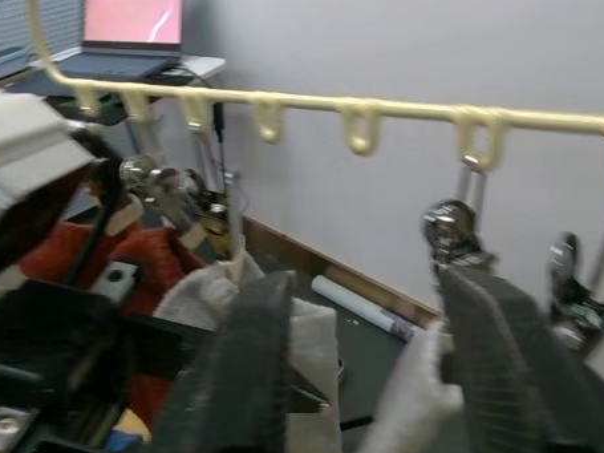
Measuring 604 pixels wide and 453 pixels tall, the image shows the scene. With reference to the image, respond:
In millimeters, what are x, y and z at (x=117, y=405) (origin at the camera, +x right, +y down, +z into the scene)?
(-64, 62, 181)

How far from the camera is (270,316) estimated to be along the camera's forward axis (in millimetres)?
81

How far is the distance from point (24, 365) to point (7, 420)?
0.046ft

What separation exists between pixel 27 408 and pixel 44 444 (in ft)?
0.039

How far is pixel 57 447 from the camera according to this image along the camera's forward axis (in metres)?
0.136

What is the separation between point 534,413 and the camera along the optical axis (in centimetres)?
6.3

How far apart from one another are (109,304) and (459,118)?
0.477 ft

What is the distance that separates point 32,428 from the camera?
139 millimetres

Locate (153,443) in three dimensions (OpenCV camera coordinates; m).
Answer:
(-0.018, 0.027, 0.064)

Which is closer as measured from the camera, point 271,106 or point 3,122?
point 3,122

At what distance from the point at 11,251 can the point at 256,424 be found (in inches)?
4.45

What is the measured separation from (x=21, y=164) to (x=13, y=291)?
5.8cm

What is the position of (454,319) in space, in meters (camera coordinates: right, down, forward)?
(0.028, 0.017, 0.095)

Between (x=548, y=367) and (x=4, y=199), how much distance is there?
0.118 m

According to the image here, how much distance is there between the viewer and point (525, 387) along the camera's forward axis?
0.066 m

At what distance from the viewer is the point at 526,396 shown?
6.5cm

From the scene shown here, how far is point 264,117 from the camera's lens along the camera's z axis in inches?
9.38

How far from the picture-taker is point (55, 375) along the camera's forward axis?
0.468 feet

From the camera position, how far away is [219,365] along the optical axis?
0.071 metres
